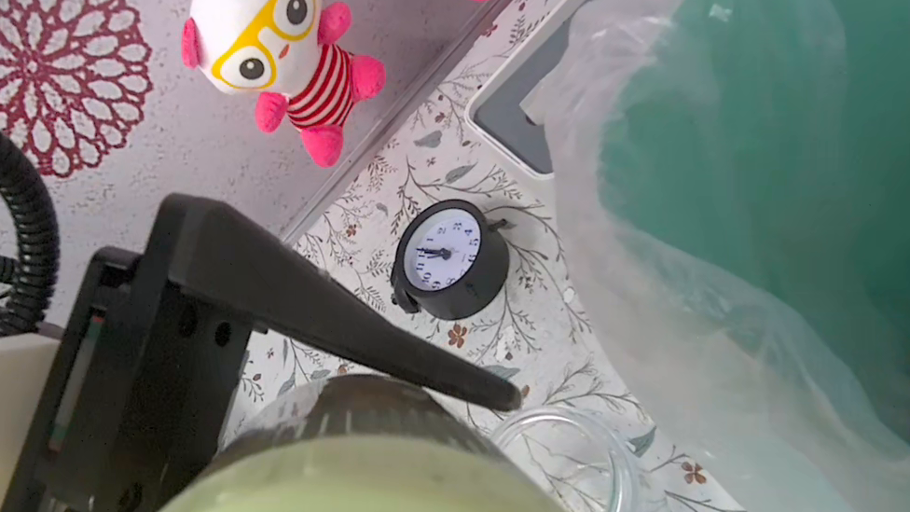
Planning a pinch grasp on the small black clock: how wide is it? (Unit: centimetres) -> 9.5cm
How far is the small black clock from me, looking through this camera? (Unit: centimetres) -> 50.4cm
